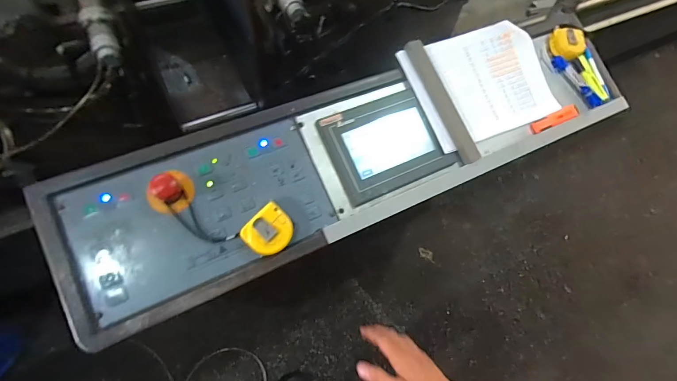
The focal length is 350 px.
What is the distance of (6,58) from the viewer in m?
0.586

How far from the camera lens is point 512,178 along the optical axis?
176.1 centimetres

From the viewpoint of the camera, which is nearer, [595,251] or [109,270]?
[109,270]

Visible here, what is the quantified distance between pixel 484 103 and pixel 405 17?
450mm

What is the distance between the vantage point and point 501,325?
1.416m

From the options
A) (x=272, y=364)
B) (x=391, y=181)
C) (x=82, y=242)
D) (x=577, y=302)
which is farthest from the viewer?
(x=577, y=302)

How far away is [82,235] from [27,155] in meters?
0.373

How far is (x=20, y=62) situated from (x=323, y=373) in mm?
1230

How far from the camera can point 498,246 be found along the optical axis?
1.600 metres

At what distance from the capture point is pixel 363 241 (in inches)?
61.04

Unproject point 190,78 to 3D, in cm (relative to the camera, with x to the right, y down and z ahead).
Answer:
(-57.3, -43.6, 135.1)

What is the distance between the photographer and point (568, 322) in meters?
1.455

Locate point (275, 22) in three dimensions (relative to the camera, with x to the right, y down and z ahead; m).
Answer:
(-0.127, -0.341, 0.708)

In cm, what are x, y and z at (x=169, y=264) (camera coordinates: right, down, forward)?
(-24.6, 10.7, 50.5)

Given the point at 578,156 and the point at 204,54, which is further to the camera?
the point at 578,156

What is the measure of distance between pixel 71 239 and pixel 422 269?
1.314 metres

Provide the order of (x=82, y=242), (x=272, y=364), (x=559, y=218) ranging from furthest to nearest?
(x=559, y=218) > (x=272, y=364) > (x=82, y=242)

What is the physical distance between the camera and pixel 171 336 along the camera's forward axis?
1.328 m

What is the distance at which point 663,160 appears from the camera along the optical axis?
187.8cm

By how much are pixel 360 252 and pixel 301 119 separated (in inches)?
40.80

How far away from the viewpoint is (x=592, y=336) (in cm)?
143.3

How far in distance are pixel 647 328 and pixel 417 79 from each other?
161.6 centimetres

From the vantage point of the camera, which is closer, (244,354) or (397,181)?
(397,181)
